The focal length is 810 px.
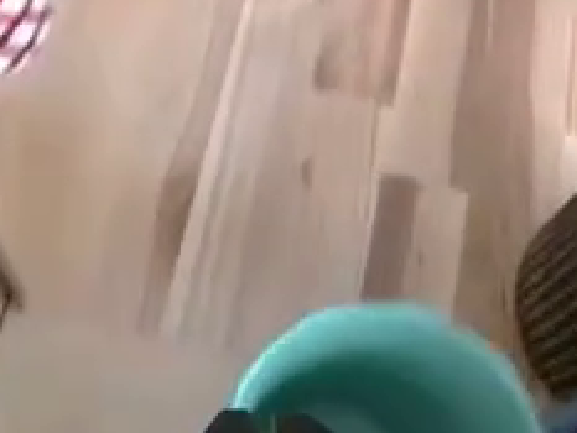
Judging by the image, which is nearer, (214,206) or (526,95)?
(214,206)

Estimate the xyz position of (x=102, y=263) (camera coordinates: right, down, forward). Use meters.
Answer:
(-0.088, 0.022, 0.371)

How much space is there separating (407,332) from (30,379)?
190mm

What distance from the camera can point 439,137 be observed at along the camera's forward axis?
0.428 m

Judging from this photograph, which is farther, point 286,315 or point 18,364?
point 286,315

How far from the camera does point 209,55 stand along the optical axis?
42.7cm

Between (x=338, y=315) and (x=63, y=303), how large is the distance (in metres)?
0.176

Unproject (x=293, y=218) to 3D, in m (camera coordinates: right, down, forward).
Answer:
(0.001, 0.002, 0.396)

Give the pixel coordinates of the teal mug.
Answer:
(402,416)

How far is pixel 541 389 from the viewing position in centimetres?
37.9

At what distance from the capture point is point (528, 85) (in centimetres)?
44.9

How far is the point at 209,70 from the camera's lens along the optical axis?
424mm

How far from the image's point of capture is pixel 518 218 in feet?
1.359

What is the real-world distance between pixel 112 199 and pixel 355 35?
6.26 inches

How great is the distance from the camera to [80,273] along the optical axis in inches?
14.45

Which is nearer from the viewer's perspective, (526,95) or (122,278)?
(122,278)

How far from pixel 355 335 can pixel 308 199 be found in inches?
6.83

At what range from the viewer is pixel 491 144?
1.411ft
